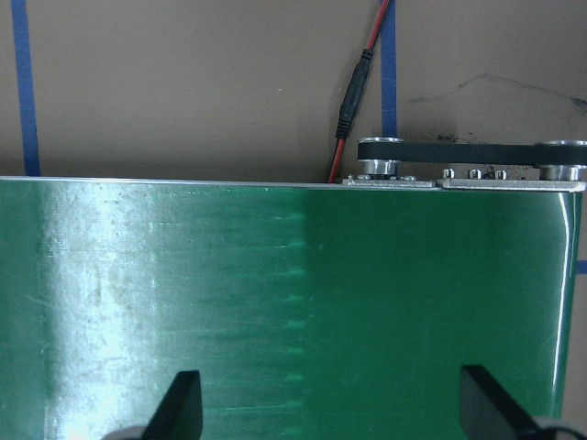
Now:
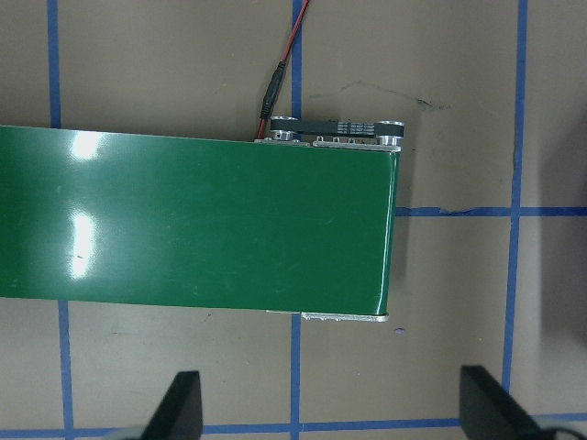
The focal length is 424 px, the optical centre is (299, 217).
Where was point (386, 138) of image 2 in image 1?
[560, 169]
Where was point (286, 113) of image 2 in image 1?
[375, 128]
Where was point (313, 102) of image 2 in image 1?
[414, 109]
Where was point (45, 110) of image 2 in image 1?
[15, 140]
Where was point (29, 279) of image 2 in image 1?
out of view
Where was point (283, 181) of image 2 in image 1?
[393, 247]
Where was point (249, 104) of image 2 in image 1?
[319, 116]
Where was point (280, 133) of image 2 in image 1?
[375, 164]
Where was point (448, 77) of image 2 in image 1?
out of view
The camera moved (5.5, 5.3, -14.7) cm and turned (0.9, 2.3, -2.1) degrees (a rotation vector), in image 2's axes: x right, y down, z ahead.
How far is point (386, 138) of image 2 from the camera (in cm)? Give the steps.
In image 1: (560, 169)
Lens distortion: small
With the camera's turn undone = (560, 169) rotated by (-0.9, -2.3, 2.1) degrees = (538, 186)
Disparity in x = 538 - 386 = 152 px
Pixels from centre = 538 - 299 = 239 px
Depth = (focal length * move right - pixels from centre * move ahead) / disparity = (424 * 5.5 - 239 * (-14.7)) / 152 = (2332 - (-3513.3)) / 152 = 5845.3 / 152 = 38.5 cm
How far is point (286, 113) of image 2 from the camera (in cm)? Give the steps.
In image 1: (375, 128)
Lens distortion: small
With the camera's turn undone = (375, 128) rotated by (-0.9, -2.3, 2.1) degrees = (360, 138)
Disparity in x = 360 - 286 = 74 px
Pixels from centre = 360 - 299 = 61 px
Depth = (focal length * move right - pixels from centre * move ahead) / disparity = (424 * 5.5 - 61 * (-14.7)) / 74 = (2332 - (-896.7)) / 74 = 3228.7 / 74 = 43.6 cm
